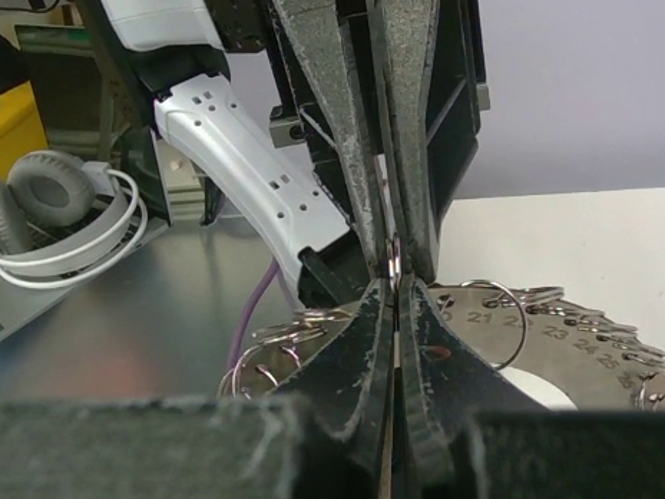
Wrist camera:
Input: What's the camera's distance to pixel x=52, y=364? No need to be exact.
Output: 68 centimeters
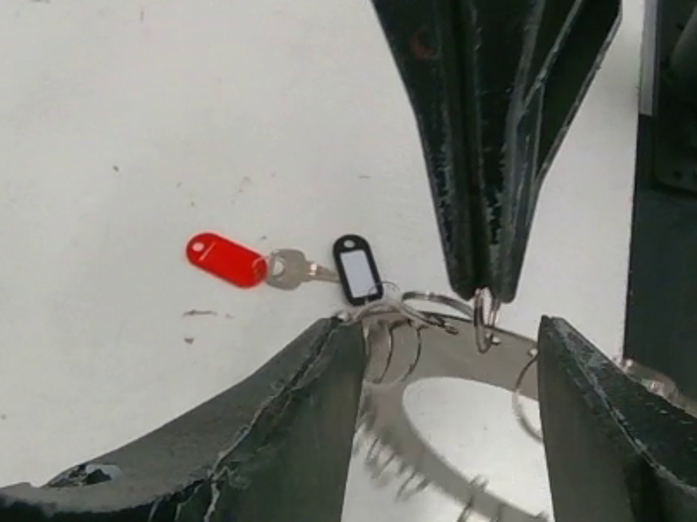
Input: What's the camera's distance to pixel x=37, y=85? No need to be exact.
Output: 47 centimeters
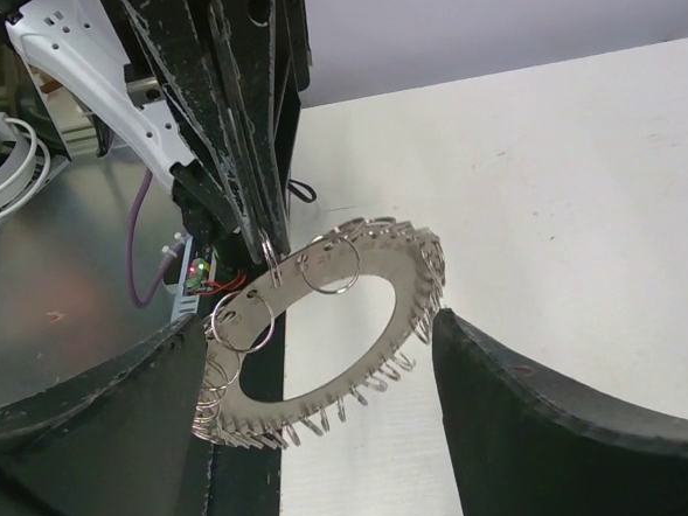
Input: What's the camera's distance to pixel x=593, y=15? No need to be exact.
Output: 68 centimeters
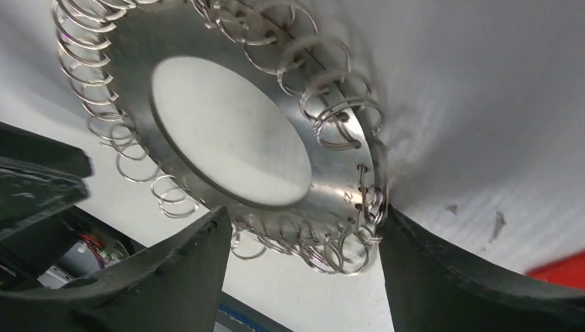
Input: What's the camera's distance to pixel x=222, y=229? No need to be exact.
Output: 13 centimeters
